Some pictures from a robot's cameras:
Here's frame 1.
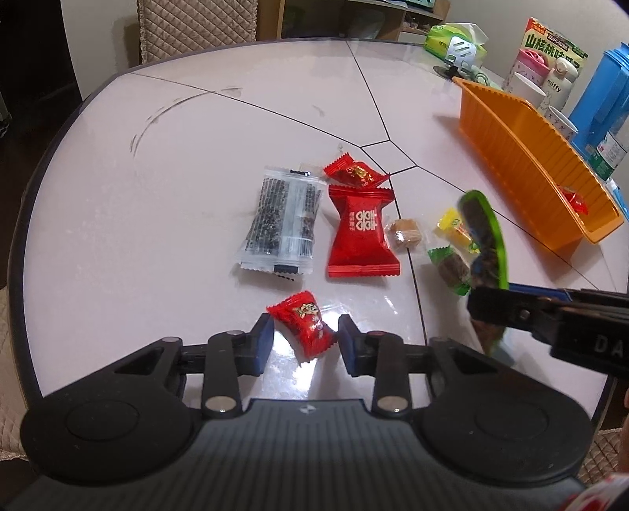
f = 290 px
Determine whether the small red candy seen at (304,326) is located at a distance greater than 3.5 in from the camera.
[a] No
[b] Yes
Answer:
[b]
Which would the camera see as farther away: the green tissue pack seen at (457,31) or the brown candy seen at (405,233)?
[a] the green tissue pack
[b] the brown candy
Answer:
[a]
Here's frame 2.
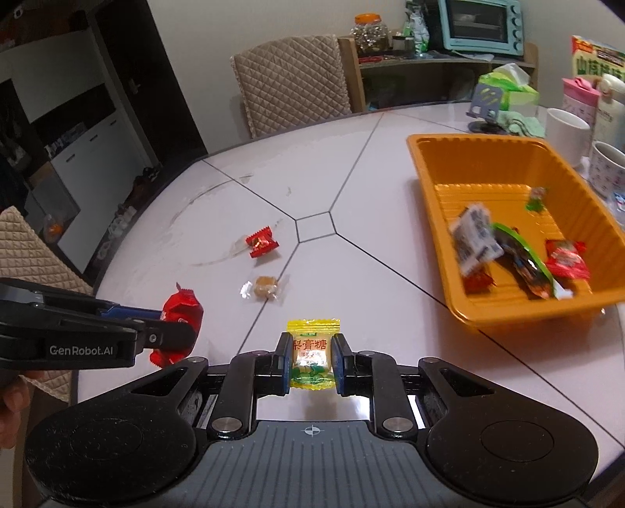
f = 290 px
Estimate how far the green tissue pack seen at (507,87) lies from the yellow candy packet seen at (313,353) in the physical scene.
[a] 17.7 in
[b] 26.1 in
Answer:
[b]
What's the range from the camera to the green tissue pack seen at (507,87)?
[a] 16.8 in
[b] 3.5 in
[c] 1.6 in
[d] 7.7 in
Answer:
[a]
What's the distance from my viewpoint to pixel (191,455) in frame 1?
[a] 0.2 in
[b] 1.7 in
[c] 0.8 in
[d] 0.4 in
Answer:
[b]
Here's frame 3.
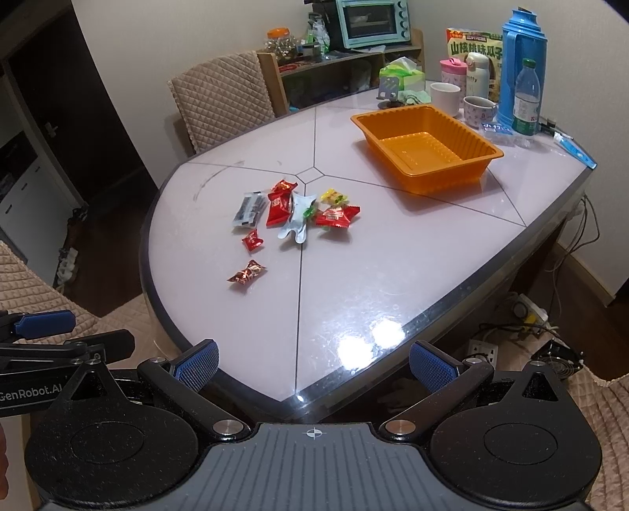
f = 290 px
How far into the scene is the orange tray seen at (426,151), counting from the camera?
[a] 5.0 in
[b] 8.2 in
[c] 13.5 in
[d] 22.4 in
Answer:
[d]
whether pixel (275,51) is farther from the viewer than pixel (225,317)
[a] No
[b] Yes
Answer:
[b]
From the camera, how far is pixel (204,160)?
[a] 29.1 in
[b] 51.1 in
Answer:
[a]
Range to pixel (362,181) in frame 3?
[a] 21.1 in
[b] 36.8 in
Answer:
[a]
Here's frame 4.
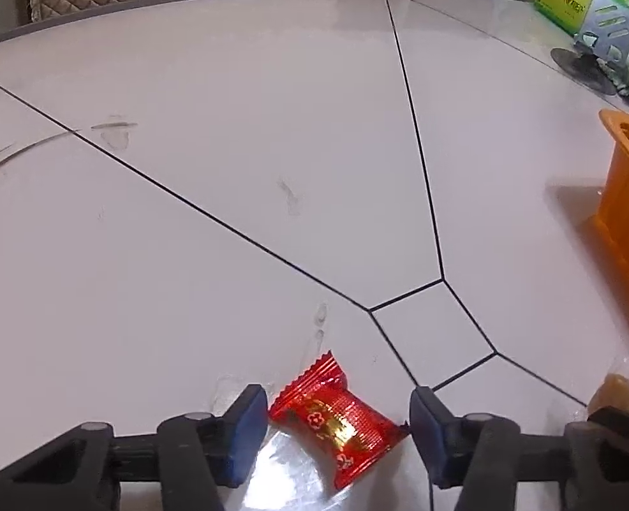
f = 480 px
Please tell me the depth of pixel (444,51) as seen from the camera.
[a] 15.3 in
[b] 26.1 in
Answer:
[a]
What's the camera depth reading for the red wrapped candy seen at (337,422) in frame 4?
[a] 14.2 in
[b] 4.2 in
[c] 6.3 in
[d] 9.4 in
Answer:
[c]
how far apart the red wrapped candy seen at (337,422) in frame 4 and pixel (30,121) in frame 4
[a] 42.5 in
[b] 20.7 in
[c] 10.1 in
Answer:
[c]
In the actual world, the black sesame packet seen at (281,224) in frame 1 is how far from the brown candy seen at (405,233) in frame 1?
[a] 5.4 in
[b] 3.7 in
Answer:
[b]
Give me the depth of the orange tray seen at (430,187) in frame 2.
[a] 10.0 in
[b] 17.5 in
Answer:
[a]
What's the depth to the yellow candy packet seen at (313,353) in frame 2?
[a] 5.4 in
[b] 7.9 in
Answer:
[a]
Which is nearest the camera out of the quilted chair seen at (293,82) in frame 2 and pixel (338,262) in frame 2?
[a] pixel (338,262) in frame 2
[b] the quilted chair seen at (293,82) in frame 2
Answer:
[a]
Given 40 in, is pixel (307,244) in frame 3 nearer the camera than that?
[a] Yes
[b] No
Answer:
[a]
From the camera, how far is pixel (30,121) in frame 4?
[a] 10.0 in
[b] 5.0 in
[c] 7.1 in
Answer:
[a]
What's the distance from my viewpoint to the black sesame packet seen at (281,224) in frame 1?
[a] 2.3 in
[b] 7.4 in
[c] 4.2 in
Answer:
[b]
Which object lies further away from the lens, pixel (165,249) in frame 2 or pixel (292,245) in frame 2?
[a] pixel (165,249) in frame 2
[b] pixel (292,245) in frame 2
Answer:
[a]
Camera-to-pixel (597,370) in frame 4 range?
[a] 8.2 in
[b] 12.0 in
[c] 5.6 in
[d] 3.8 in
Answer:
[a]
